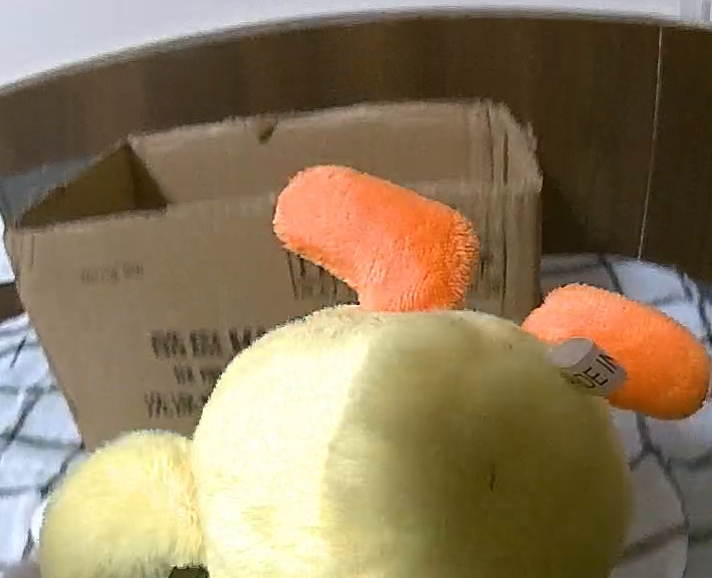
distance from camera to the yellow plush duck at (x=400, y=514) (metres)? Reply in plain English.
Measured from the camera, the yellow plush duck at (x=400, y=514) is 0.064 m away.

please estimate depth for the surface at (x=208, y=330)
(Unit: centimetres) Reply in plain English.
The distance between the lens and the surface at (x=208, y=330) is 25.7 cm.

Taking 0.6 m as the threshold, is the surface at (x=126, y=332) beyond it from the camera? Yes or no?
No

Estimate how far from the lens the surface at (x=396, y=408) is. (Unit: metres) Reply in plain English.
The surface at (x=396, y=408) has a depth from the camera of 0.067 m.

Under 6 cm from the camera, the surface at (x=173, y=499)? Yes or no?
No

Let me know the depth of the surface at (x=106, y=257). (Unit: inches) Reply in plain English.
From the viewpoint of this photo, the surface at (x=106, y=257) is 9.6 in away.

